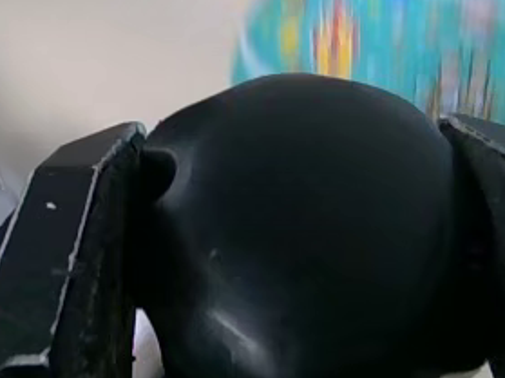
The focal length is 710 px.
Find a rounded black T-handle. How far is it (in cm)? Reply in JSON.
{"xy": [304, 270], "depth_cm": 7.4}
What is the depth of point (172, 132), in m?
0.094
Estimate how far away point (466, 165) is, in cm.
8.7
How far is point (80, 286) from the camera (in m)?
0.065
